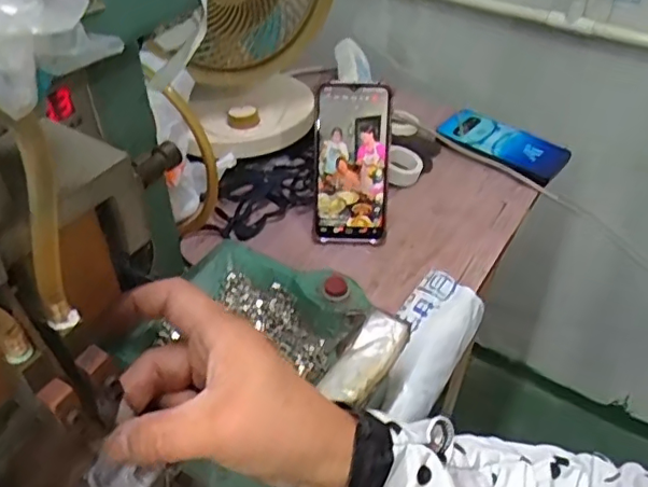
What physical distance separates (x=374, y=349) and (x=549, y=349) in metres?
1.017

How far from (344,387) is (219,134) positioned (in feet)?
1.259

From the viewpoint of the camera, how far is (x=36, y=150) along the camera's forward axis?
18.2 centimetres

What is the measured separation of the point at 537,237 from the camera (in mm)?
1063

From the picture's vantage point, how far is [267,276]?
54.0cm

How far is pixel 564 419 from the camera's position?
1419 millimetres

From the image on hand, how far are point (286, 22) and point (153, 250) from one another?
0.326 m

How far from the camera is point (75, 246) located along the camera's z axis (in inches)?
9.33

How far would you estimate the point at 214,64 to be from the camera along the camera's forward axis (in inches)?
27.74

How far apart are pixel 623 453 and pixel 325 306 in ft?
3.902

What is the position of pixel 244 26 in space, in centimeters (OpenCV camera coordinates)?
(-8.6, -23.6, 66.3)

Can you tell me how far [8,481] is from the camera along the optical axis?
28.5cm

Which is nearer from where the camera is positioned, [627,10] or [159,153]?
[159,153]

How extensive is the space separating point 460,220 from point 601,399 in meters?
0.889

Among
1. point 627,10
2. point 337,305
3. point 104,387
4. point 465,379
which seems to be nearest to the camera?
point 104,387

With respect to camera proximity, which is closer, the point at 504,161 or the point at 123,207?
the point at 123,207

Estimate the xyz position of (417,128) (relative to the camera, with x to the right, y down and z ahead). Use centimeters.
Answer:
(12.5, -15.4, 81.8)

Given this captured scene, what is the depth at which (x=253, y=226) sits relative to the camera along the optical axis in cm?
67.1

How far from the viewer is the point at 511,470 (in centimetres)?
31.8

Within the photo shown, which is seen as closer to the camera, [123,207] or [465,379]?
[123,207]

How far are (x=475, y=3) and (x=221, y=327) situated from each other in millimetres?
871

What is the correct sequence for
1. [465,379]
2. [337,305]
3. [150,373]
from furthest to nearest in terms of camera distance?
[465,379] > [337,305] > [150,373]

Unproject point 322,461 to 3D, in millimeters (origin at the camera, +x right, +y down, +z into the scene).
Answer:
(-1, 95, 266)
